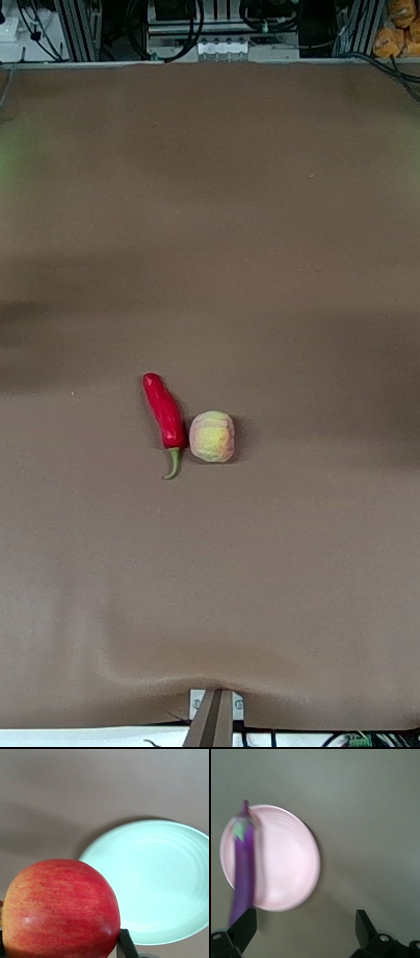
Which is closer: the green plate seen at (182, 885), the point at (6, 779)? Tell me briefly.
The point at (6, 779) is the nearer one.
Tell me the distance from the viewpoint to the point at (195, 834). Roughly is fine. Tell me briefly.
Depth: 30 centimetres.
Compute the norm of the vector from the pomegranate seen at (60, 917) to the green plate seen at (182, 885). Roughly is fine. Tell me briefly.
They're about 27 centimetres apart.
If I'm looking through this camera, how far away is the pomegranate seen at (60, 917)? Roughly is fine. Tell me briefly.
That's 12 centimetres.
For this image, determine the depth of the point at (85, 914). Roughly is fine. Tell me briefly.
Depth: 12 centimetres.
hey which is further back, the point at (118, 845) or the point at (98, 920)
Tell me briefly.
The point at (118, 845), by depth.
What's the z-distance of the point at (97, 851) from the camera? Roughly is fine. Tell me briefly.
Estimated at 32 centimetres.
